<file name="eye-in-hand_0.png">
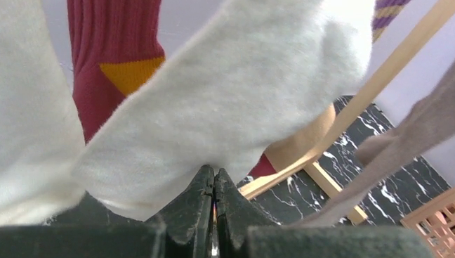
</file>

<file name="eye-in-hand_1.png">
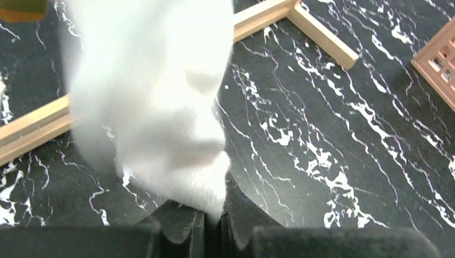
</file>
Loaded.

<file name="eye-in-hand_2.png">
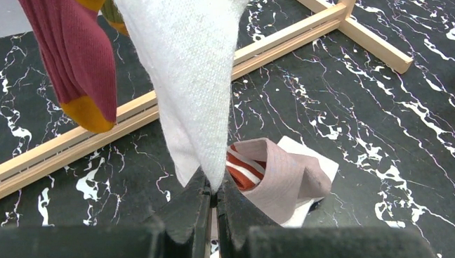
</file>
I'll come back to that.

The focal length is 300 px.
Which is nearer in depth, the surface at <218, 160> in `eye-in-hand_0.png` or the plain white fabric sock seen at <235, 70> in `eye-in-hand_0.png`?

plain white fabric sock seen at <235, 70> in `eye-in-hand_0.png`

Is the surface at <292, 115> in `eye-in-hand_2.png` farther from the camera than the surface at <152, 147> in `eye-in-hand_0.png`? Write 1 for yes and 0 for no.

1

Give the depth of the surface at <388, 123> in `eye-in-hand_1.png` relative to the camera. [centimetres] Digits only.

42

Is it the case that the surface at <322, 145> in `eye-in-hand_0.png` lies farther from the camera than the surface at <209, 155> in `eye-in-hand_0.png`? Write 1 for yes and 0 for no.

1

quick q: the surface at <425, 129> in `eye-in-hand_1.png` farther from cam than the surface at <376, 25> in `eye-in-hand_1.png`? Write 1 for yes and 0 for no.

0

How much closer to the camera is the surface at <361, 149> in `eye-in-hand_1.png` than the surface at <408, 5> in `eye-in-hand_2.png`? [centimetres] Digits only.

17

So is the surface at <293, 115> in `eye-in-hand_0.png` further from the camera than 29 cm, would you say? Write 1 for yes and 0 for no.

0

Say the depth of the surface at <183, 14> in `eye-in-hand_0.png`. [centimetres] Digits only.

47

